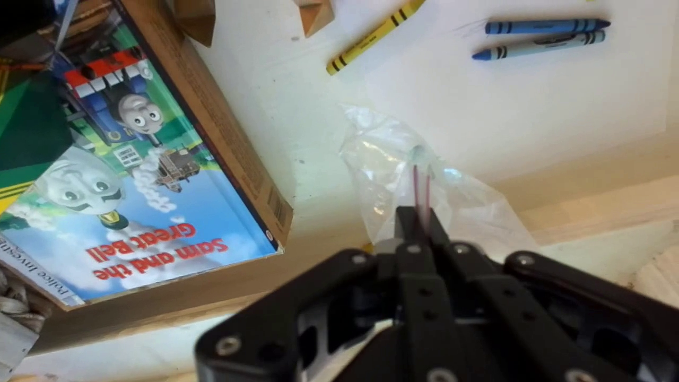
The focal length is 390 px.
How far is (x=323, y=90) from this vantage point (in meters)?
0.305

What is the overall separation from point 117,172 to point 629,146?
414 mm

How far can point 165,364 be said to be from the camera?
422 millimetres

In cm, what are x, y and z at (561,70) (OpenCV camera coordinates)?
(16.6, -9.2, 29.5)

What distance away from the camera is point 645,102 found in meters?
0.312

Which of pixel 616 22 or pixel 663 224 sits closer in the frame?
pixel 616 22

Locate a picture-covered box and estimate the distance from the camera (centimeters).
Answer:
[175,191], 28.7 centimeters

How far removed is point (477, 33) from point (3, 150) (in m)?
0.298

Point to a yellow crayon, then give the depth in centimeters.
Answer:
(374, 37), 27.3 centimeters

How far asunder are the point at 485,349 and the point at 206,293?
393 mm

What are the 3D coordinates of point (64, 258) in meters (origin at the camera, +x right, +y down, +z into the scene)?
(-0.239, 0.056, 0.335)

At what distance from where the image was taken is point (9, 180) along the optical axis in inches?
8.39

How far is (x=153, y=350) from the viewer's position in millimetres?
408

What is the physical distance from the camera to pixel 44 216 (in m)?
0.306

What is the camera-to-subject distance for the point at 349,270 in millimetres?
113

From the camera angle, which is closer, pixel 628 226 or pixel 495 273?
pixel 495 273

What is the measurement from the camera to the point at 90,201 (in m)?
0.295

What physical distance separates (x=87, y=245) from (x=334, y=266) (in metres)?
0.298

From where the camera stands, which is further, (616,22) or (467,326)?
(616,22)
